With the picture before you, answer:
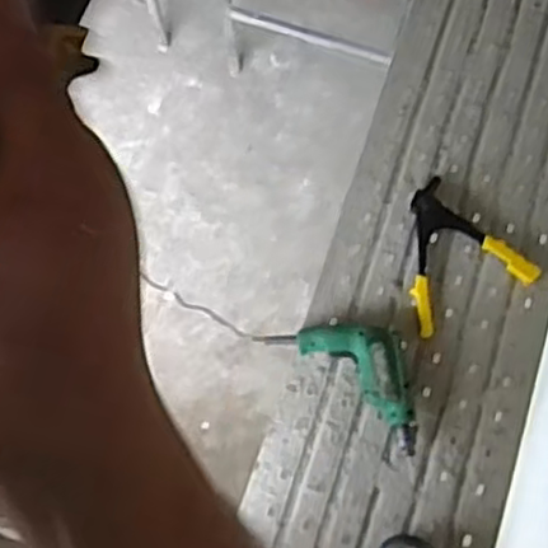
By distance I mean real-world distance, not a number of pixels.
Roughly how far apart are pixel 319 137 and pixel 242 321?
23.53 inches

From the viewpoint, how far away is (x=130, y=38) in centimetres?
258.5

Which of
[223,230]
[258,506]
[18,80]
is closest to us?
[18,80]

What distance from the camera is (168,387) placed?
2422 mm

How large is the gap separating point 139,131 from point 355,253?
4.163 ft

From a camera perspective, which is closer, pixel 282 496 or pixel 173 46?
pixel 282 496

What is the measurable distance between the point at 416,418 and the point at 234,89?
1454 mm

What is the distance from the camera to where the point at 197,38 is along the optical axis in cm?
249.3

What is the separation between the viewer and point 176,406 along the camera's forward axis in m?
2.404

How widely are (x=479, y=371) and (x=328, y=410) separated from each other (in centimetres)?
23.3

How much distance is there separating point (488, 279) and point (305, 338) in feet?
0.974

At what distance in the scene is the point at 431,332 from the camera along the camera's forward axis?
1.334m

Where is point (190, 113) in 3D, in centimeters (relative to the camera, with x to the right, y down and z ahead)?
(-24.1, -46.0, 246.4)

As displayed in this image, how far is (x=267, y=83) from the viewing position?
100.87 inches

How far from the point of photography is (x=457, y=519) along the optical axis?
126.3cm

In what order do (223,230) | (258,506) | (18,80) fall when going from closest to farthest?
(18,80) < (258,506) < (223,230)

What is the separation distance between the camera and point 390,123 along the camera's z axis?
4.578ft

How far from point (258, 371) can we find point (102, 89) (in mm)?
963

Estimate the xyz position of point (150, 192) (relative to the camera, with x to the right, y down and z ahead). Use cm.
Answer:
(-34.7, -23.0, 243.3)

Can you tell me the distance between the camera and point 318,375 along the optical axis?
131.9 centimetres

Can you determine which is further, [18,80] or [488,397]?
[488,397]

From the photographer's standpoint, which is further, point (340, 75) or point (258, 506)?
point (340, 75)

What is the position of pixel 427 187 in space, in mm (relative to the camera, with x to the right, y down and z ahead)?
(245, -138, 1374)
